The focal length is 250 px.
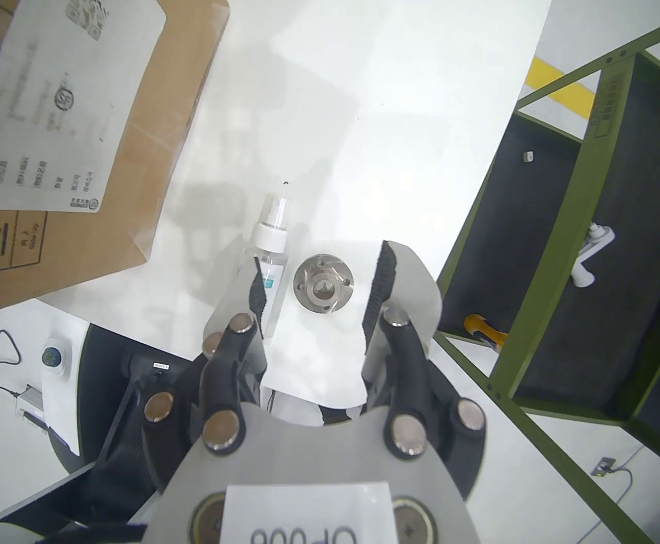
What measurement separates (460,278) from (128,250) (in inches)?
31.99

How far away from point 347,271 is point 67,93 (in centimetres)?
20.2

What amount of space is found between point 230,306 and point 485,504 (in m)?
1.75

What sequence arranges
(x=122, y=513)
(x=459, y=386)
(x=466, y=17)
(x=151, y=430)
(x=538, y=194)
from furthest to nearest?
(x=459, y=386)
(x=538, y=194)
(x=122, y=513)
(x=466, y=17)
(x=151, y=430)

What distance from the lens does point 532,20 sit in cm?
18.5

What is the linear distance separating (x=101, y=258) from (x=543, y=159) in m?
1.03

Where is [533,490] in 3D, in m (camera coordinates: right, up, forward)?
(1.086, -1.157, 1.076)

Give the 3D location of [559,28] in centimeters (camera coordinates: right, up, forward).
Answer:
(81.7, 78.5, 69.9)

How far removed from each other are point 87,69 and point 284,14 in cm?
16.1

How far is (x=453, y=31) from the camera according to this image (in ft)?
0.62

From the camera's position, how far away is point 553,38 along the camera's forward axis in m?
0.71

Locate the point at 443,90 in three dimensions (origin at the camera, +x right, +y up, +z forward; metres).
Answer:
(0.105, 0.144, 0.199)

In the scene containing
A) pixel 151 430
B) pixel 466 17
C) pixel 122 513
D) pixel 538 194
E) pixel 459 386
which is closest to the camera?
pixel 151 430

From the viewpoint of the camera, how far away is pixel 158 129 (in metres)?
0.18

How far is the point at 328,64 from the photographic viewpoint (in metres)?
0.20

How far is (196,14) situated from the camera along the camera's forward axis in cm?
15.6

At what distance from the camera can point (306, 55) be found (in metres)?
0.20

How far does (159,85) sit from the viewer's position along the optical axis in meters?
0.16

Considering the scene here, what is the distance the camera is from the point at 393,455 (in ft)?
0.17

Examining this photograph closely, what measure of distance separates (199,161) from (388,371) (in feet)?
0.74

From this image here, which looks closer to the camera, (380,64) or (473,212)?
(380,64)

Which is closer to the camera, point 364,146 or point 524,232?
point 364,146

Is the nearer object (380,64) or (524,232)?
(380,64)
